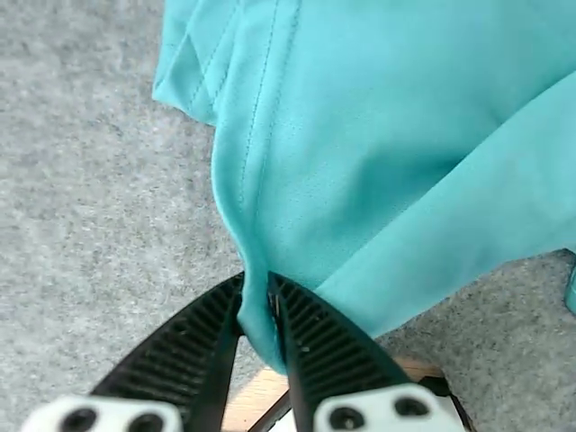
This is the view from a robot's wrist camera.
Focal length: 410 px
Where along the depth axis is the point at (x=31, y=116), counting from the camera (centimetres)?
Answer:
15.5cm
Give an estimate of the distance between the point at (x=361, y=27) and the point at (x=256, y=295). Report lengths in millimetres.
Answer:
91mm
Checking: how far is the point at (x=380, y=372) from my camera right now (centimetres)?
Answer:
8.6cm
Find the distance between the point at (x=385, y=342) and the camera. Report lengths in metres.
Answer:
0.186m
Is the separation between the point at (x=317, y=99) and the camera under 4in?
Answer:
No
